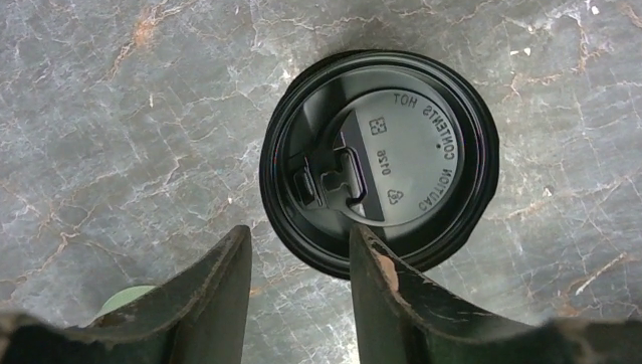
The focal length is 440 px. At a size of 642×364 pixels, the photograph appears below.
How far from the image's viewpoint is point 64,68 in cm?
24.2

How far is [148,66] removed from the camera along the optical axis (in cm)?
23.5

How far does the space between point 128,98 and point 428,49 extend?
0.545 feet

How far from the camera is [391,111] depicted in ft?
0.553

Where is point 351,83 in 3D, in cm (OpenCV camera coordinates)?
(1.1, -3.6, 16.0)

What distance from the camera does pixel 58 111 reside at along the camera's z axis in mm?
252

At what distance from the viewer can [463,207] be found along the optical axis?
181 millimetres

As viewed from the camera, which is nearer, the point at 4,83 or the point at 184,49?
the point at 184,49

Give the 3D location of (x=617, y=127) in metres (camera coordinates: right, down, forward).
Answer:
(0.145, -0.027, 0.216)

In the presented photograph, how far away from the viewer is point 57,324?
1.036ft

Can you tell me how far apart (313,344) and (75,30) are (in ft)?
0.784

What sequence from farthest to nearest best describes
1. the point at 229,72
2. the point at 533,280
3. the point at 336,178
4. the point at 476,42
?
the point at 533,280 > the point at 229,72 > the point at 476,42 > the point at 336,178

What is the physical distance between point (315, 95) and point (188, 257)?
16.6cm

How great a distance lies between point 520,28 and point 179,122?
0.182 meters

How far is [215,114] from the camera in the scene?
9.44 inches

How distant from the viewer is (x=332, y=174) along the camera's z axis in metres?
0.176

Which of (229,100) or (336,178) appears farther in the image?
(229,100)

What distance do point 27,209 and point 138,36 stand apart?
0.481ft

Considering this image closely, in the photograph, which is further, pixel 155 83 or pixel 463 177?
pixel 155 83

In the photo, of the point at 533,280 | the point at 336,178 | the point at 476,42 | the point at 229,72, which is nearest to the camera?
the point at 336,178

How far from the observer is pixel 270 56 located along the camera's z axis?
22.5cm

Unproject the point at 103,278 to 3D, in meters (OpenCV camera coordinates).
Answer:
(-0.150, 0.066, 0.293)

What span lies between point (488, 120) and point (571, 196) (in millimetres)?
99
